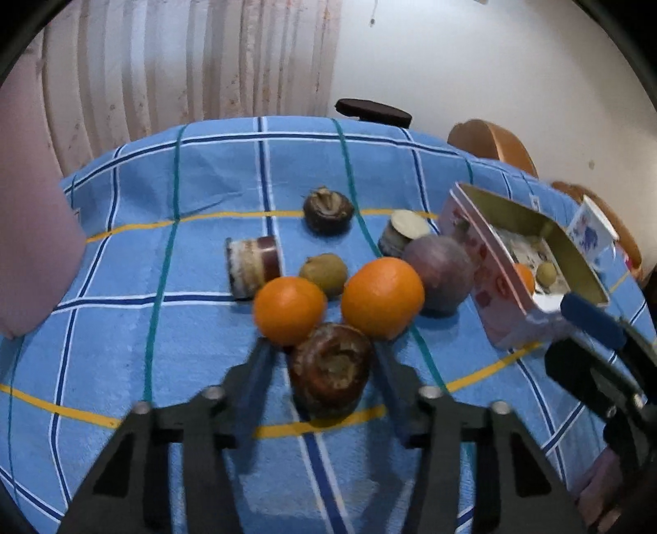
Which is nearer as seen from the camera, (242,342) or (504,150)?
(242,342)

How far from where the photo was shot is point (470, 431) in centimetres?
6.0

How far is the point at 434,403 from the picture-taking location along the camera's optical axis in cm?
6.8

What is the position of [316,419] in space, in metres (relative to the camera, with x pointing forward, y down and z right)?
(0.107, 0.066, -0.002)

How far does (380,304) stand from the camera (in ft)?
0.37

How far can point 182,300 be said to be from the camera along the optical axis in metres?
0.14

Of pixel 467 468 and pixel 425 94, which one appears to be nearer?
pixel 467 468

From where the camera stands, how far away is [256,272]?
12.8cm

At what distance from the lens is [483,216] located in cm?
23.8

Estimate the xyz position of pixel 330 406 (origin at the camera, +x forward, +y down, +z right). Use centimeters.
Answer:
(9.8, 5.3, 0.4)

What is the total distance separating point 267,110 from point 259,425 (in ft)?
5.34

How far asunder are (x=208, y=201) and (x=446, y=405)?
21.0 cm

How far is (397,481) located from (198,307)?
14.3 cm

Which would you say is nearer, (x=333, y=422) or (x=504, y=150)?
(x=333, y=422)

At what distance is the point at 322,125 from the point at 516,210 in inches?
9.62

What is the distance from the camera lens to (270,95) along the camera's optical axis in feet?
3.91

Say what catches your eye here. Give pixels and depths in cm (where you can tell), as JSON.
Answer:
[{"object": "dark brown fruit", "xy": [331, 368], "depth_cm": 10.1}, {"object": "small kiwi", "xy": [325, 273], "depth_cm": 14.2}, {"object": "white mug", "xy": [591, 234]}, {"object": "purple fruit", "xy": [437, 273], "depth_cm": 13.2}]

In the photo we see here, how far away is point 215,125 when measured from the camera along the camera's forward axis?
0.642 ft
